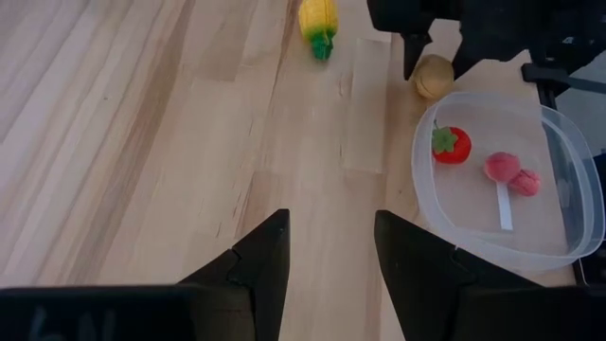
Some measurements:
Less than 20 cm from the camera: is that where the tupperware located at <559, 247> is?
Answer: no
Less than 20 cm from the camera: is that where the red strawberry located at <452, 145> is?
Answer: no
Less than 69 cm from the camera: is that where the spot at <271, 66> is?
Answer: yes
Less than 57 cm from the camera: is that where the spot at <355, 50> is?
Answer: yes
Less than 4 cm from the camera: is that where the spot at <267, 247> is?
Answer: no
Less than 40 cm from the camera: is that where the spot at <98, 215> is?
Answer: yes
